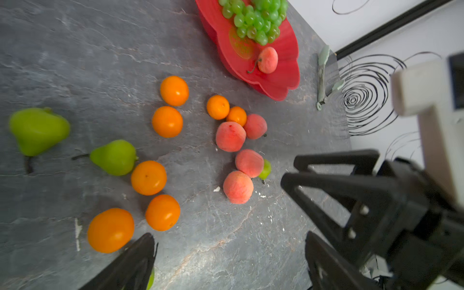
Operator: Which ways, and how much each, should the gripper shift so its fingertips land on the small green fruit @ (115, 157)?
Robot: 10.0 cm left, 1.7 cm up, 5.9 cm forward
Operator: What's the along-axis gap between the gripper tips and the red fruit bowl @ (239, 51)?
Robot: 28.6 cm
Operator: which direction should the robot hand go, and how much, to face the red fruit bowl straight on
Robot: 1.8 cm right, 9.9 cm up
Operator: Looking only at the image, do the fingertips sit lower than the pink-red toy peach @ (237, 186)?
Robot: yes
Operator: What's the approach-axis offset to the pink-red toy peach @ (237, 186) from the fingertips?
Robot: 10.5 cm
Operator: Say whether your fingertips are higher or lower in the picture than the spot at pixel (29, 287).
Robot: higher
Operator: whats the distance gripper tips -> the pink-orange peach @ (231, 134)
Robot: 14.1 cm
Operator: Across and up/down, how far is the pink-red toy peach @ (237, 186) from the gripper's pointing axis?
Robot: 1.0 cm right, 5.1 cm down
